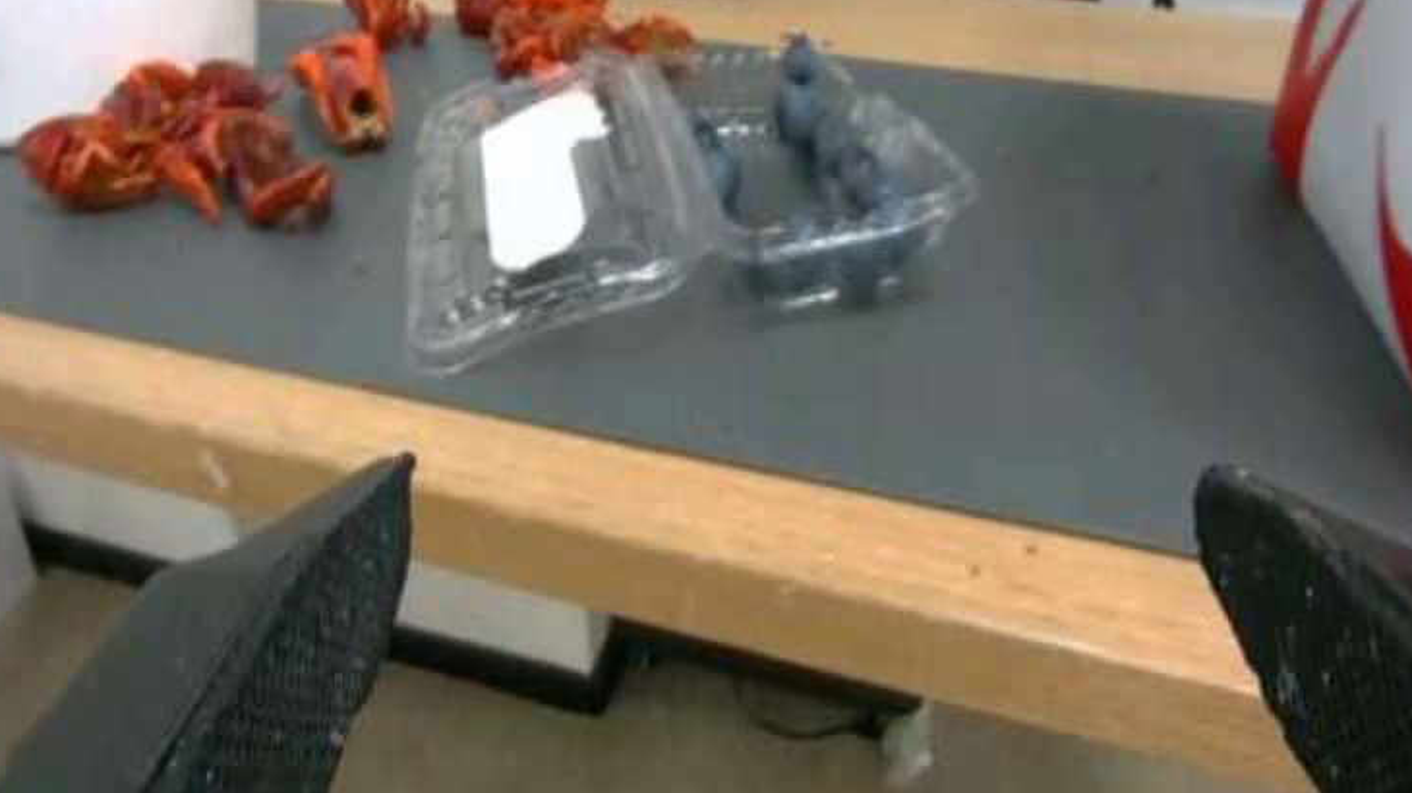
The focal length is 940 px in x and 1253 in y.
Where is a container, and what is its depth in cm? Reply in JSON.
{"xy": [559, 202], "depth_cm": 35.4}
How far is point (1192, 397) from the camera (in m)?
0.309
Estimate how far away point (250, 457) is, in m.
0.286
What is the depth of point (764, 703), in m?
1.310
